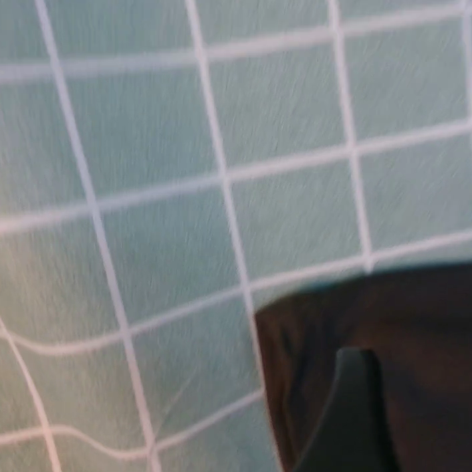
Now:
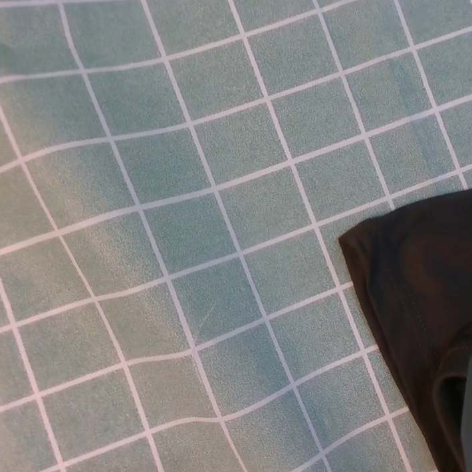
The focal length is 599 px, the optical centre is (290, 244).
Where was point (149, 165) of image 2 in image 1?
[123, 127]
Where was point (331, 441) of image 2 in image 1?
out of view
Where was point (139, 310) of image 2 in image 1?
[76, 372]
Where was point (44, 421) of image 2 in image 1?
out of view
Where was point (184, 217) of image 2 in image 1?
[171, 221]
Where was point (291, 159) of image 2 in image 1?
[356, 146]
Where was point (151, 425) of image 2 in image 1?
out of view
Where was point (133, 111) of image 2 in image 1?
[107, 22]
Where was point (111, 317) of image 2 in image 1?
[31, 362]
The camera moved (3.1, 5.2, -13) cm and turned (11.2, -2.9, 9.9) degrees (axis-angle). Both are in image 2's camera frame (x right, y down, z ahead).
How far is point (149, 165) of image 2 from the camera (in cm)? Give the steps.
In image 1: (123, 127)
Lens distortion: small
Without the rotation = (123, 127) rotated by (-11.2, 2.9, -9.9) degrees = (150, 273)
Disparity in y = 273 - 165 = 108 px
Pixels from centre = 273 - 244 = 29 px
Depth = (focal length × move down - pixels from centre × move ahead) / disparity = (599 × 5.2 - 29 × (-13)) / 108 = (3114.8 - (-377)) / 108 = 3491.8 / 108 = 32.3 cm
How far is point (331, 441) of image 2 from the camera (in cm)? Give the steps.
In image 1: out of view, so can't triangulate
Depth by eye ≈ 33.5 cm
